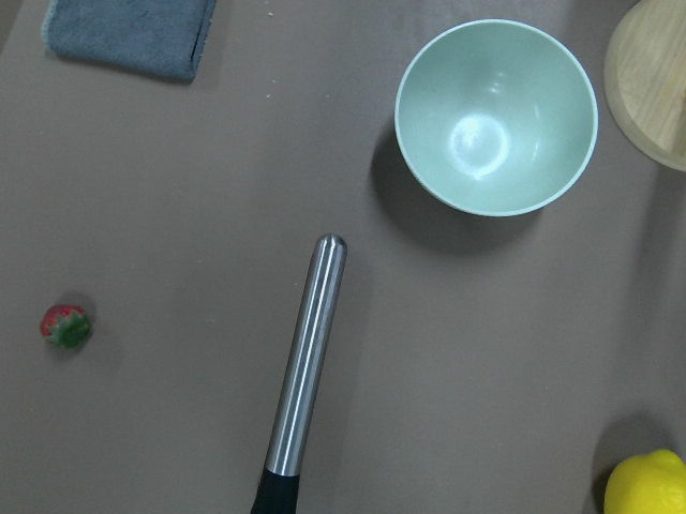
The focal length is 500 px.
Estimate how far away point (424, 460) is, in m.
0.363
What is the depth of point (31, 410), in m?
0.371
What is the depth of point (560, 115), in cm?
34.7
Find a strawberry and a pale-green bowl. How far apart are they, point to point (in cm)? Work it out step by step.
Strawberry: pixel (65, 326), depth ≈ 35.0 cm
Pale-green bowl: pixel (496, 107), depth ≈ 37.1 cm
Difference across the image ≈ 35.0 cm
Depth difference = 37.1 - 35.0 = 2.1 cm
Total distance = sqrt(difference across the image^2 + depth difference^2) = sqrt(35.0^2 + 2.1^2) = 35.1 cm
